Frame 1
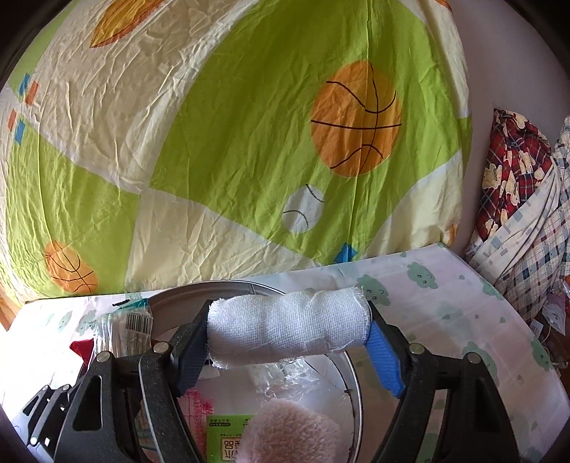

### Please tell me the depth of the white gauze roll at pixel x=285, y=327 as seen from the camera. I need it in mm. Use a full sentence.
The white gauze roll at pixel x=285, y=327 lies at roughly 91 mm from the camera.

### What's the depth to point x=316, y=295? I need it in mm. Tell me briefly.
The camera sees point x=316, y=295 at a depth of 103 mm.

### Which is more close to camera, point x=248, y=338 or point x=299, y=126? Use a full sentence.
Between point x=299, y=126 and point x=248, y=338, the nearer to the camera turns out to be point x=248, y=338.

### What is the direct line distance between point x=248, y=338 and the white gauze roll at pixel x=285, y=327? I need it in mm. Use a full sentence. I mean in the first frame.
Measured in 3D, the distance from point x=248, y=338 to the white gauze roll at pixel x=285, y=327 is 17 mm.

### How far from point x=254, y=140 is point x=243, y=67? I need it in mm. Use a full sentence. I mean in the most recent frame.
A straight line from point x=243, y=67 to point x=254, y=140 would be 97 mm long.

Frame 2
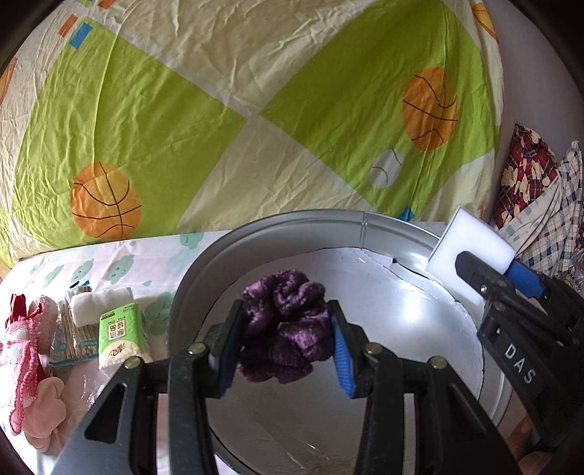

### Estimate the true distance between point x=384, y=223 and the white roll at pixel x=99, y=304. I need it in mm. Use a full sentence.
The estimated distance from the white roll at pixel x=99, y=304 to point x=384, y=223 is 332 mm.

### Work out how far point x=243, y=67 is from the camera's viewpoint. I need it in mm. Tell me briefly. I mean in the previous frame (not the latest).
Measured from the camera, point x=243, y=67 is 187 mm away.

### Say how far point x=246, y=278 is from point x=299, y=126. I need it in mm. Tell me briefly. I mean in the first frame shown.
The Euclidean distance from point x=246, y=278 to point x=299, y=126 measures 233 mm.

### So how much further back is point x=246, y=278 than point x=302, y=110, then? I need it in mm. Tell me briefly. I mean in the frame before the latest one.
Depth-wise, point x=246, y=278 exceeds point x=302, y=110 by 102 mm.

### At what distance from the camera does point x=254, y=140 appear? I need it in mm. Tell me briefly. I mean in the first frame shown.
Point x=254, y=140 lies at roughly 248 mm from the camera.

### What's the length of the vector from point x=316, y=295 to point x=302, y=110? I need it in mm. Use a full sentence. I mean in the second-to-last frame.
Measured in 3D, the distance from point x=316, y=295 to point x=302, y=110 is 230 mm.

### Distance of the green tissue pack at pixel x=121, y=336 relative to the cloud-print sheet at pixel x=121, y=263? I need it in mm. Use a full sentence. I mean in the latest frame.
The cloud-print sheet at pixel x=121, y=263 and the green tissue pack at pixel x=121, y=336 sit about 177 mm from each other.

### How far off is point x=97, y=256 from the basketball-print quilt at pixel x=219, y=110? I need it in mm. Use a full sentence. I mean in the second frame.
distance from the basketball-print quilt at pixel x=219, y=110 to point x=97, y=256 is roughly 312 mm

